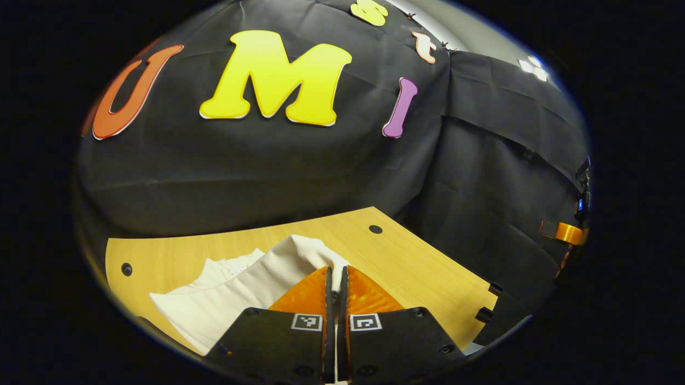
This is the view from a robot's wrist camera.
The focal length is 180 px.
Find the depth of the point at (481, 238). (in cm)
Looking through the camera, the point at (481, 238) is about 68.4 cm away.
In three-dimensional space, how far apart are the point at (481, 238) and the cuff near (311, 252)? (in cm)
Measured point to point, the point at (481, 238) and the cuff near (311, 252) are 96.3 cm apart.
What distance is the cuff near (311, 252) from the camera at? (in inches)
The cuff near (311, 252) lies at roughly 5.9 in from the camera.
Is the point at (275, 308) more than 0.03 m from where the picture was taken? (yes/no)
Yes
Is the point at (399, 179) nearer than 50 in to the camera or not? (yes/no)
Yes
